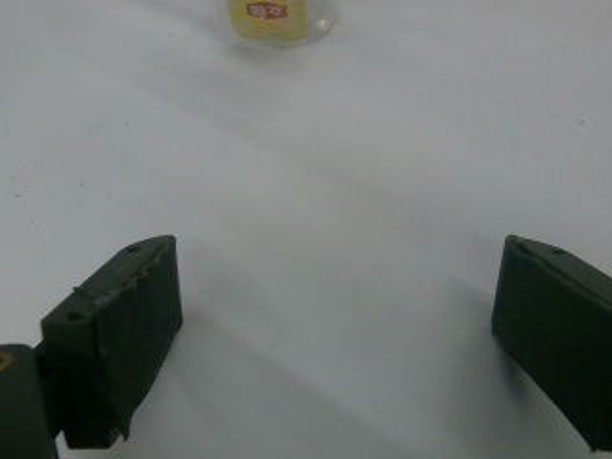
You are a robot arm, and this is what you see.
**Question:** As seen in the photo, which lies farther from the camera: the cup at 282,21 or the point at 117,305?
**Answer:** cup at 282,21

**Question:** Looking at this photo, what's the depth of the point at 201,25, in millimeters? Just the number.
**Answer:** 167

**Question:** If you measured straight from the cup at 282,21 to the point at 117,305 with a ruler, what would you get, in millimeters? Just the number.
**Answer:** 124

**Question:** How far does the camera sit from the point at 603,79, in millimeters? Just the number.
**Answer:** 154

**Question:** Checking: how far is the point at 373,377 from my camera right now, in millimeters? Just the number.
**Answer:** 98

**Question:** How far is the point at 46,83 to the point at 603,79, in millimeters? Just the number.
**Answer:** 204

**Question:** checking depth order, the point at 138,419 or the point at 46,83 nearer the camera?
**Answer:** point at 138,419

